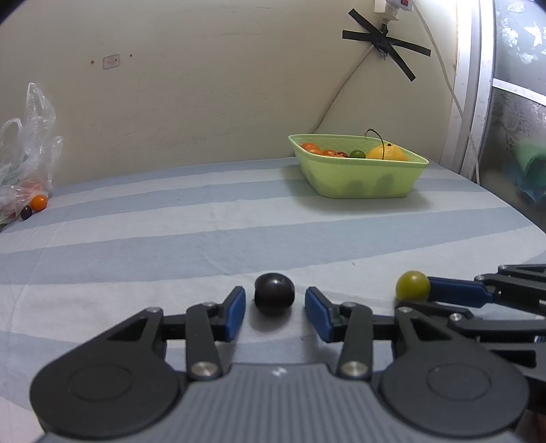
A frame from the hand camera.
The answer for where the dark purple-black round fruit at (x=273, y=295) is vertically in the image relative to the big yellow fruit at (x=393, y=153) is down.
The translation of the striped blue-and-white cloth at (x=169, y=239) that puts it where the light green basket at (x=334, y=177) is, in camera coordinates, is 162 mm to the right, 67 mm up and 52 mm forward.
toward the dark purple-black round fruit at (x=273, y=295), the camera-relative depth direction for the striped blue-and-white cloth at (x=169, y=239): closer
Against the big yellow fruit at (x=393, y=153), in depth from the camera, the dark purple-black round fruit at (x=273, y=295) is closer.
